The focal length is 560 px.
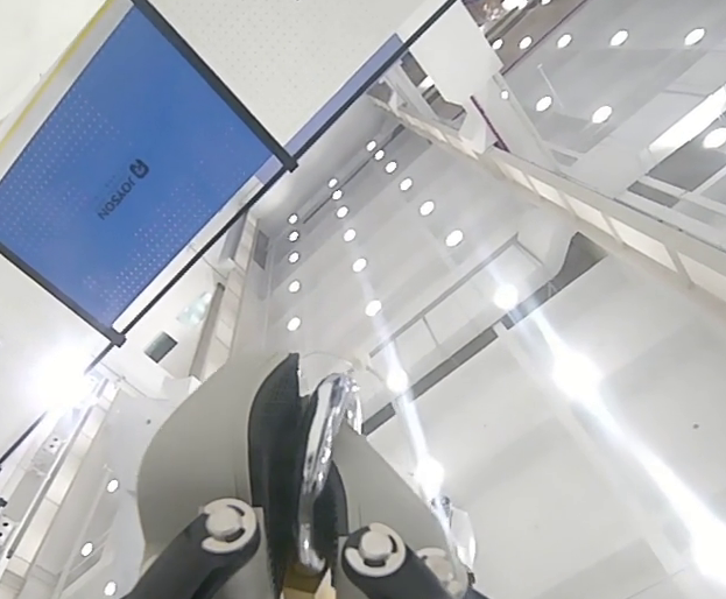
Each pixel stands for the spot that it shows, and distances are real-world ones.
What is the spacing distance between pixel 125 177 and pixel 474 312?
7.531 m

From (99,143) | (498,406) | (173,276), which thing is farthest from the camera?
(498,406)

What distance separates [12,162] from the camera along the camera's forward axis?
3.203 meters

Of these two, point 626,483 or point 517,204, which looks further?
point 517,204

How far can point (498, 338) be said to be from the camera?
9.796 m

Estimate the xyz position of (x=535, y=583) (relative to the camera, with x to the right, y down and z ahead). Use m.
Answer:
(2.408, 3.854, 7.261)

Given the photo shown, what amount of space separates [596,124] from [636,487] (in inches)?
245.71

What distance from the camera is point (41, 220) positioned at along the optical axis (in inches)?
131.61

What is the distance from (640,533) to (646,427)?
1523 millimetres

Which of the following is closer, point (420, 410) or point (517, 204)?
point (420, 410)

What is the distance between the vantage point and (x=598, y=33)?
11971 mm

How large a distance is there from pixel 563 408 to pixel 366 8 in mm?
7004

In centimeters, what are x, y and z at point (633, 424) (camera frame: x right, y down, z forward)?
(385.2, 176.8, 801.1)

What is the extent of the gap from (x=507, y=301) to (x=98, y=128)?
7782 mm

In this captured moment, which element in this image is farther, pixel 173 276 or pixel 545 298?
pixel 545 298

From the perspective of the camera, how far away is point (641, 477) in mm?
7504

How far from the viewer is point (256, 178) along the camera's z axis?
10.863 ft

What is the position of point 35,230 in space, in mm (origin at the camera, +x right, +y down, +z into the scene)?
(-1994, -438, 3364)

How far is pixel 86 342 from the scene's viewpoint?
3724mm

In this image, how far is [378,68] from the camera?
3.120 meters

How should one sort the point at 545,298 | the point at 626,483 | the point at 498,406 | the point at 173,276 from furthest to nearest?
1. the point at 545,298
2. the point at 498,406
3. the point at 626,483
4. the point at 173,276

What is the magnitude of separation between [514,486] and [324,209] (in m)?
7.809

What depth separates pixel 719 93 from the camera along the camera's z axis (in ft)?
29.360
